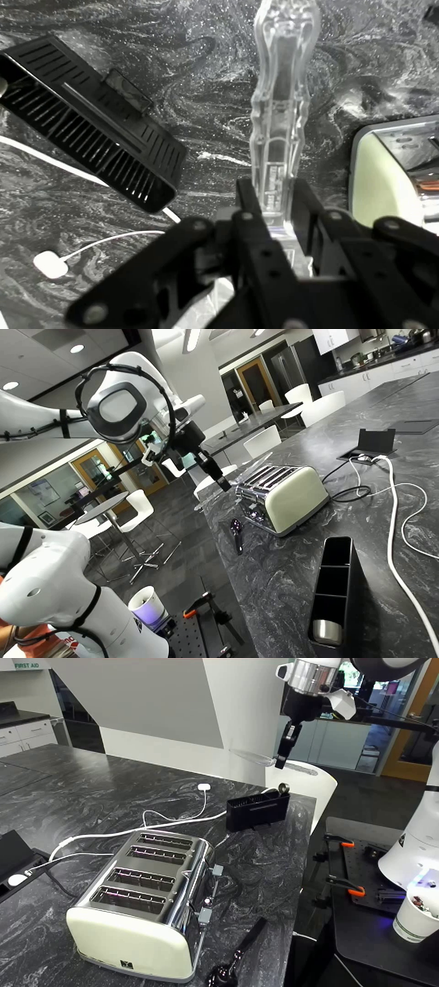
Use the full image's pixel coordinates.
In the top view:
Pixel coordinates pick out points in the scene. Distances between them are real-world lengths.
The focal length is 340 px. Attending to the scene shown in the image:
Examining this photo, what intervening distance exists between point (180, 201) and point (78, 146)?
8.22 inches

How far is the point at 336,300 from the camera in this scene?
89mm

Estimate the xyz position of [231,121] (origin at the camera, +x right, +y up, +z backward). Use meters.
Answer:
(0.018, 0.064, -0.504)

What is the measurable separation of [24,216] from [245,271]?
646 mm

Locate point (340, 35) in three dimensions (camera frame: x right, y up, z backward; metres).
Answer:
(0.157, 0.168, -0.441)

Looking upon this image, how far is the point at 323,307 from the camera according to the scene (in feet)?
0.28

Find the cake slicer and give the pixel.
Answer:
(282, 105)

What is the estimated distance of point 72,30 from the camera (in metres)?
0.45

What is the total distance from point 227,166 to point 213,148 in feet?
0.13

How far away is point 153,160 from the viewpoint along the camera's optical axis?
43.5cm

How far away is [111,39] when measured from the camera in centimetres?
45.0

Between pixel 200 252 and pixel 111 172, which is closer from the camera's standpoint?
pixel 200 252

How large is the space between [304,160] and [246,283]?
1.515ft

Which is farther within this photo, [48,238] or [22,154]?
[48,238]

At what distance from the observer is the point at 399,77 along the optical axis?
0.47 meters

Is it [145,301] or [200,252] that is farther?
[200,252]

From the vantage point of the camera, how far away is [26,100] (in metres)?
0.41

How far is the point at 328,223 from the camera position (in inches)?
4.89
